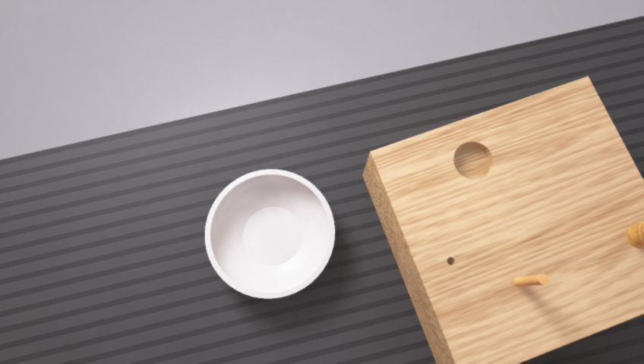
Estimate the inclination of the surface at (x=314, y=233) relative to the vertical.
61°
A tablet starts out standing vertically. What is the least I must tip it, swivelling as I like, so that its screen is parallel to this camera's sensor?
76°
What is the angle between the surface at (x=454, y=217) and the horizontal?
0°
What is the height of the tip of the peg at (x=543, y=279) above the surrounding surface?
3.8 cm
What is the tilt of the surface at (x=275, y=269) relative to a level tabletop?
22°
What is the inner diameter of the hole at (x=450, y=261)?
0.5 cm
